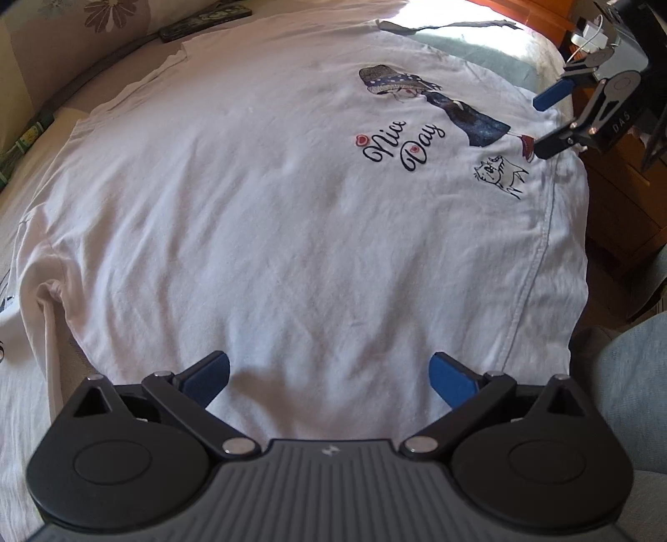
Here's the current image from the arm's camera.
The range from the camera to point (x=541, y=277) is 18 cm.
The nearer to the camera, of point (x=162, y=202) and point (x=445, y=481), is point (x=445, y=481).
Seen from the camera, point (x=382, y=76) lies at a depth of 26 cm.
